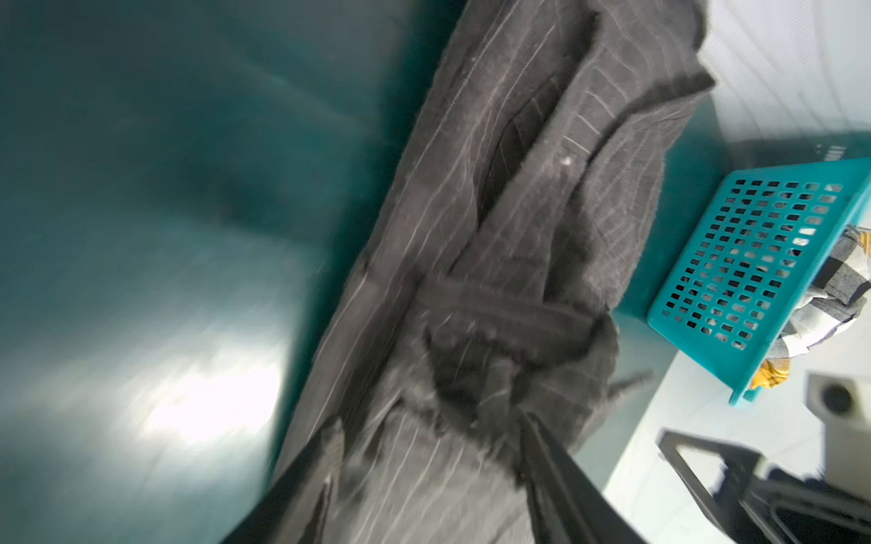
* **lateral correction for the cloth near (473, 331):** right
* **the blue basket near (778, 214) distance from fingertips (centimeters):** 39.6
